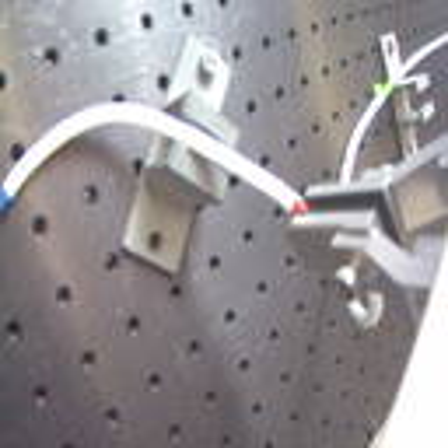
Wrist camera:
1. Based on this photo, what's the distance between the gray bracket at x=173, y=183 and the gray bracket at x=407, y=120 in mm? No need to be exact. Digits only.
237
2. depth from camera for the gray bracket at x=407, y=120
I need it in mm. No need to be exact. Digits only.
298
